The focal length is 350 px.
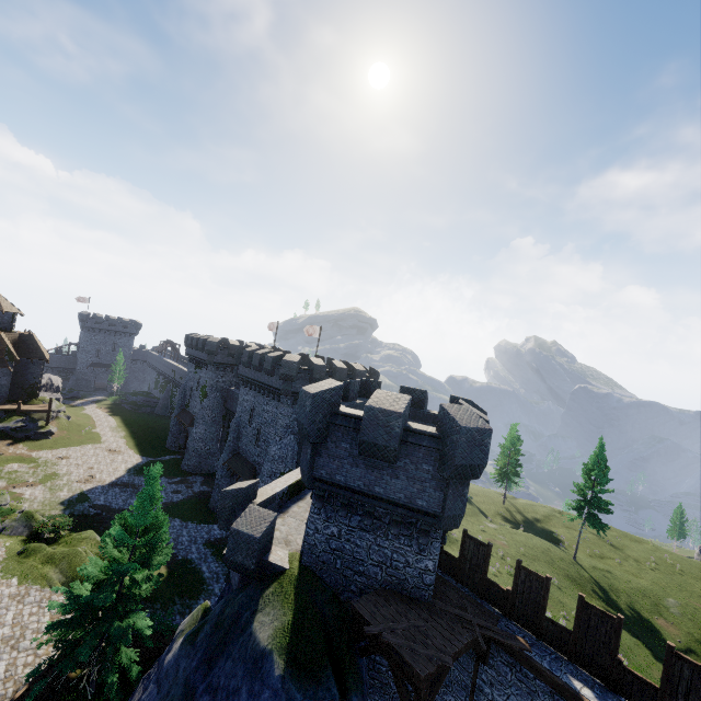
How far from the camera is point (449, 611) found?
1158 centimetres

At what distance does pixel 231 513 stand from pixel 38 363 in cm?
5062

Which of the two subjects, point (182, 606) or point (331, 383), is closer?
point (331, 383)

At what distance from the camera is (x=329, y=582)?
13.2 meters

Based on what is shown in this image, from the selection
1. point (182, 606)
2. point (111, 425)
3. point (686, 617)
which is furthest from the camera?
point (111, 425)

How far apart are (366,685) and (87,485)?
37852 mm

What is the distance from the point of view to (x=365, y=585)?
12719 mm

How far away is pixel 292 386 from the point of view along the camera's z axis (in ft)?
100

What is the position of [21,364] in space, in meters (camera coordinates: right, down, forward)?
(-45.19, 1.88, 48.12)

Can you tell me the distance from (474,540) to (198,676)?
35.4 feet

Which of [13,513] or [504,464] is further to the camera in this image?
[504,464]

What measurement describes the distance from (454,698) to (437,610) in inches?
137

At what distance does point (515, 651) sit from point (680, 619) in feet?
142

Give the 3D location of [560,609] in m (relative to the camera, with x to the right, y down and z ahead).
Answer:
(19.09, 23.58, 31.91)

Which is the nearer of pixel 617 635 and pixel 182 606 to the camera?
pixel 617 635

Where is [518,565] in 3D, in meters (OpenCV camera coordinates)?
(5.76, 7.38, 12.02)

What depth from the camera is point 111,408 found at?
67.8 metres

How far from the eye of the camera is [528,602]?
460 inches

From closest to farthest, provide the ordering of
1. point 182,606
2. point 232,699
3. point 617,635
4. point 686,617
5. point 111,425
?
point 617,635, point 232,699, point 182,606, point 686,617, point 111,425

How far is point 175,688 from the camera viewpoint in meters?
12.3

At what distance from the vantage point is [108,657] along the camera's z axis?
1542cm

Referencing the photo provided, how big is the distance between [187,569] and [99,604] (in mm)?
13733

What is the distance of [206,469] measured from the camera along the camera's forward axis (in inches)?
1790
